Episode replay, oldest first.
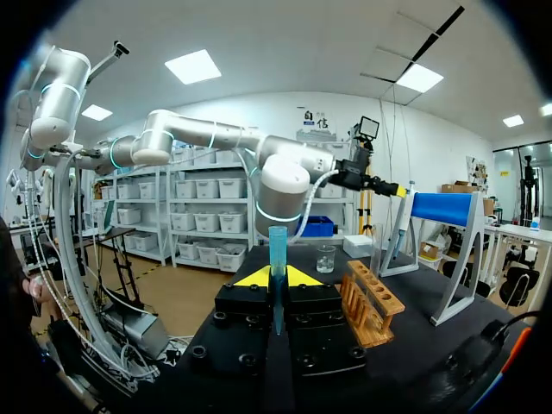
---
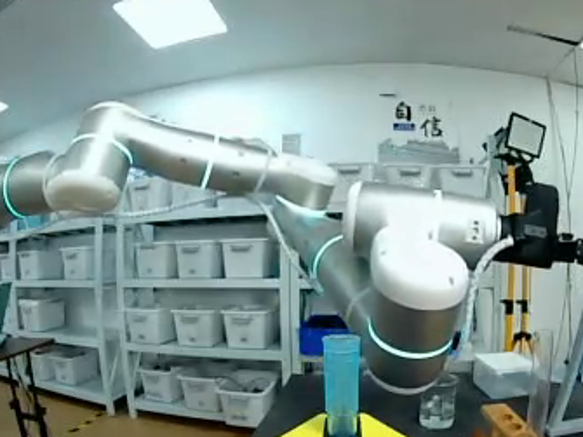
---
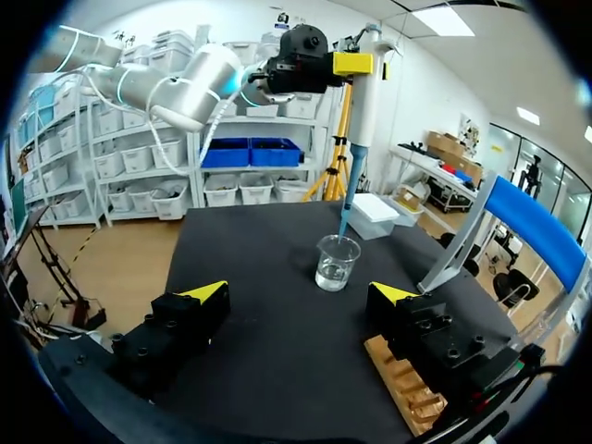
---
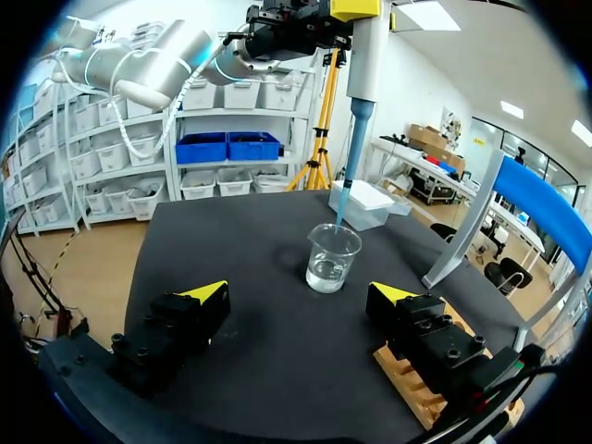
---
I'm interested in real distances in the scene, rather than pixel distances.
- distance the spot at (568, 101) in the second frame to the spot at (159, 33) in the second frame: 3.2 m
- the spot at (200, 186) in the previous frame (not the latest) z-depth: 1.6 m
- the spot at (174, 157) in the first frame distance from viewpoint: 2.1 m
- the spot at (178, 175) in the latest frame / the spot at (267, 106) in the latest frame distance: 0.9 m
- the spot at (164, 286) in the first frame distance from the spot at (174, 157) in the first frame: 1.6 m
